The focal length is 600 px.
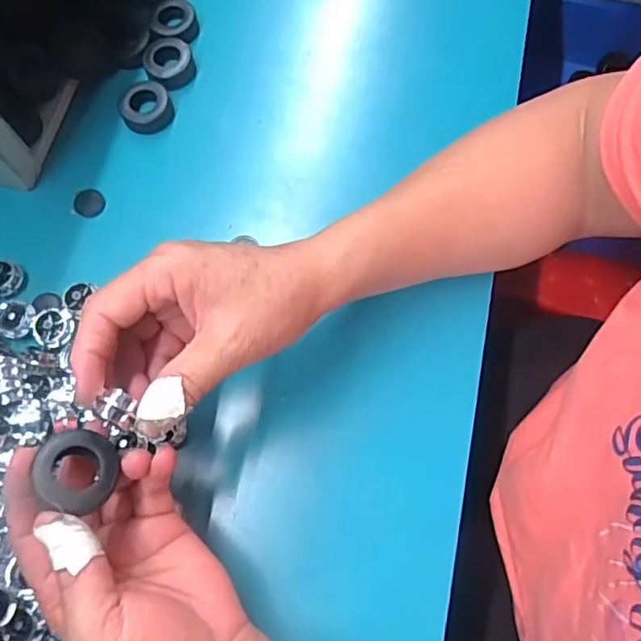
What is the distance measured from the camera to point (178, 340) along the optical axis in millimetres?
315

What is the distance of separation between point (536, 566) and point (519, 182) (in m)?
0.232

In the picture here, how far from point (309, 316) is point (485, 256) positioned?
121 millimetres

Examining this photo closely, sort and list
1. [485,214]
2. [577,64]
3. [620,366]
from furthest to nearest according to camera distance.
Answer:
[577,64] → [485,214] → [620,366]

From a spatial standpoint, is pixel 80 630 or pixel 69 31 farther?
pixel 69 31

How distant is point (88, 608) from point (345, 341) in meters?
0.208

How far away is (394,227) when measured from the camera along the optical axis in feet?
1.027

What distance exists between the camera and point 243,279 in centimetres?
27.9

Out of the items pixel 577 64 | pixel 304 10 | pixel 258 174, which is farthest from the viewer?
pixel 577 64

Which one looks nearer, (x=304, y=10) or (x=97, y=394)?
(x=97, y=394)

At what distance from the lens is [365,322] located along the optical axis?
0.384 metres

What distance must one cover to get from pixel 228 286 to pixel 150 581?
14.8cm

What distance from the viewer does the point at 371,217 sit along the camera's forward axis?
0.318m

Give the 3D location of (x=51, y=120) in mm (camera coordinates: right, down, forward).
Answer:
(-201, -150, 442)

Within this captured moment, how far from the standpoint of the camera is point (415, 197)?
328 mm

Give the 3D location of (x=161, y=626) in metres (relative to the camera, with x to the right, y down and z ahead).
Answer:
(-0.069, 0.132, 0.257)

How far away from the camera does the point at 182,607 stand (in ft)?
0.895

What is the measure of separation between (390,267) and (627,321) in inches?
4.91

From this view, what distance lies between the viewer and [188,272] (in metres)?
0.275

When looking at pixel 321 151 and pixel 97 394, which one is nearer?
pixel 97 394

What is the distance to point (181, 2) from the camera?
470 mm

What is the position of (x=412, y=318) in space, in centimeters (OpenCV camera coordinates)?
(5.9, -0.1, 38.4)

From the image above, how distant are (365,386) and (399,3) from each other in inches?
12.63
